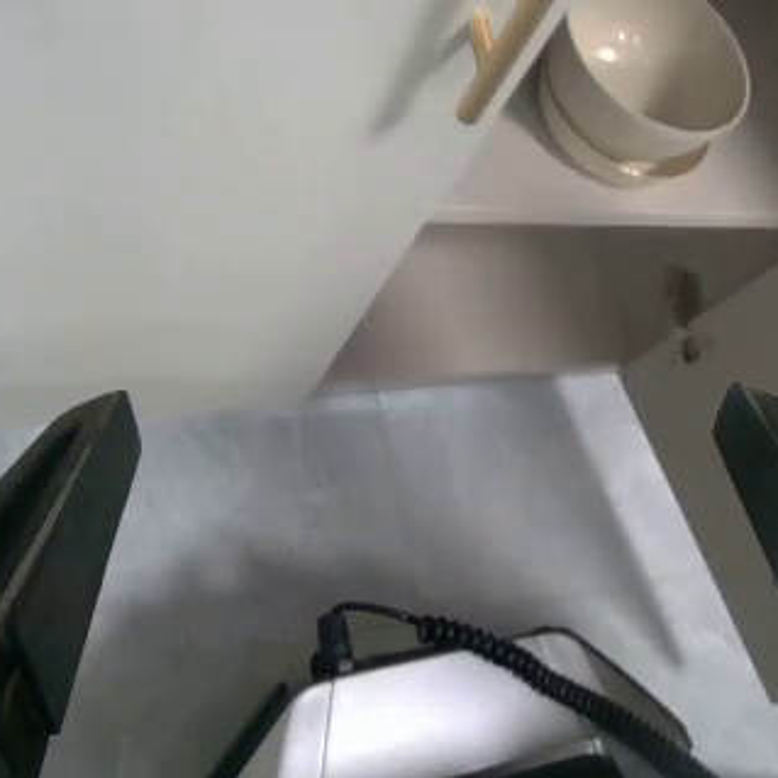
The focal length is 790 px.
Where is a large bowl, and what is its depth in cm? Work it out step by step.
Location: (649, 71)
Edge pixels: (549, 80), (747, 80)
Size in the image = 747 − 549 = 198 px
Physical size ≈ 14.7 cm
Depth = focal length × physical size / size in the image = 790 × 14.7 / 198 = 58.7 cm
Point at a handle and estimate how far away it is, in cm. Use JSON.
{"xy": [498, 49], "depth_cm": 31.2}
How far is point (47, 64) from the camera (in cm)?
28.6
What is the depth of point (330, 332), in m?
0.600
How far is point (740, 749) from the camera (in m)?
0.968
